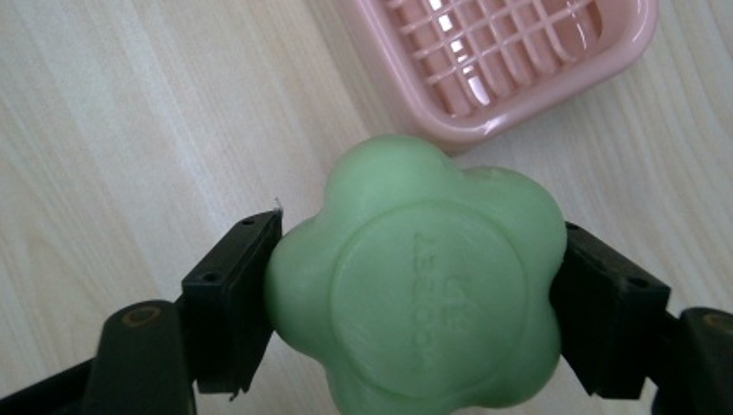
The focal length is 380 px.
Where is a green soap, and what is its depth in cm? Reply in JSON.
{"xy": [410, 274], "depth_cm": 6.5}
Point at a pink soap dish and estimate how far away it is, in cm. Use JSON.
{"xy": [474, 63], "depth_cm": 13.3}
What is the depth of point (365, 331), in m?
0.067
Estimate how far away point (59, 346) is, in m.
0.156
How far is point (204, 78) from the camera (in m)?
0.147
